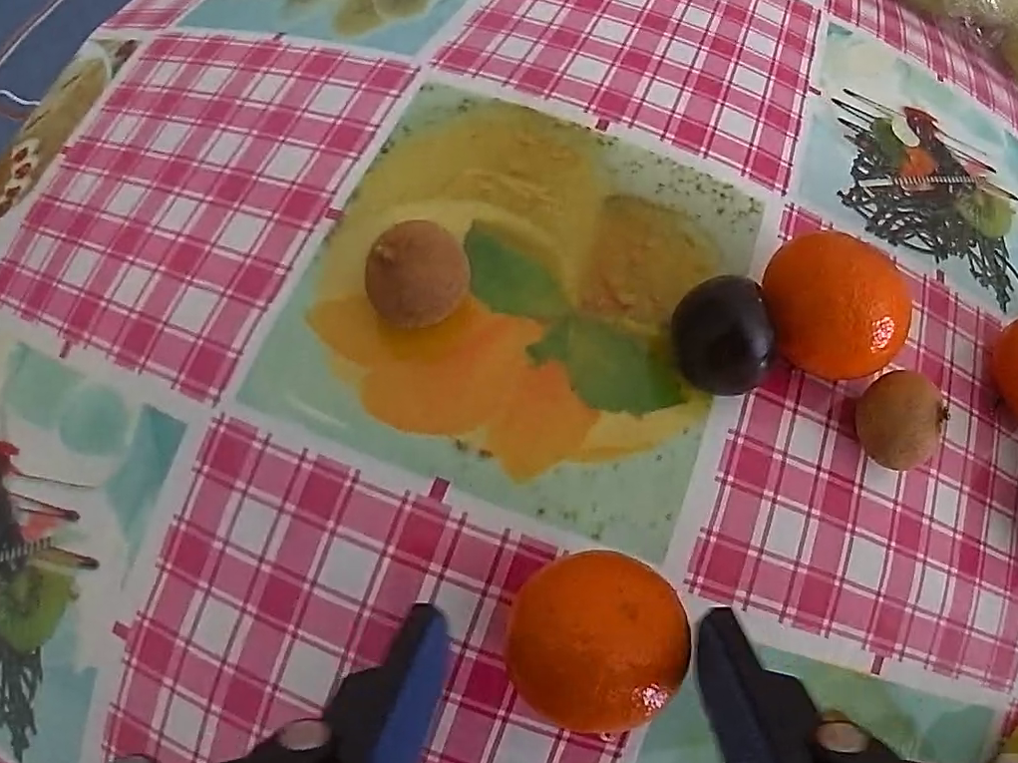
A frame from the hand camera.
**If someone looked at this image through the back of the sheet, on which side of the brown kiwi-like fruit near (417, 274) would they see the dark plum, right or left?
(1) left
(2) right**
1

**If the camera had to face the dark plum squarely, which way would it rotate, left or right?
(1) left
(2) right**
2

